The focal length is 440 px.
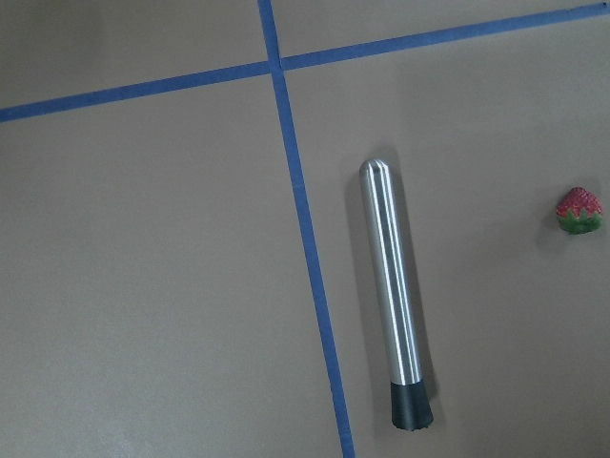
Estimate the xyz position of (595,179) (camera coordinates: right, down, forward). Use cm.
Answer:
(23.4, -4.1, 35.6)

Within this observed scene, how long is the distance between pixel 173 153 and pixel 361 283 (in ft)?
0.587

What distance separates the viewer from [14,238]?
33.9 centimetres

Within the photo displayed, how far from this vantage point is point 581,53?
0.349 metres

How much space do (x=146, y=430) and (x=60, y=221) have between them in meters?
0.179

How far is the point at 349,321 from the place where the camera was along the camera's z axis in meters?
0.356

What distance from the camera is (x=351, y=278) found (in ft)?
1.160

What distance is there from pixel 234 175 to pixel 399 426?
23.4 centimetres

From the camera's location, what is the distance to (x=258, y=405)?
0.358 m

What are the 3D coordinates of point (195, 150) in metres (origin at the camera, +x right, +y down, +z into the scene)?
(-0.084, -0.062, 0.341)

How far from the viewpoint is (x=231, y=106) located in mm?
340

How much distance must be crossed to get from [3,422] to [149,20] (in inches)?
13.14

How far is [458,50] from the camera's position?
0.344 meters

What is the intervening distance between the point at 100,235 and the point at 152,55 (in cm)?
14.3

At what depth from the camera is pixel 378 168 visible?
33.3 cm

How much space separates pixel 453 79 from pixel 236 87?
168 millimetres

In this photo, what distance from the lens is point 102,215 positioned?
13.44 inches

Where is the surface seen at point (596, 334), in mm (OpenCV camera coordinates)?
(242, 86, 366)
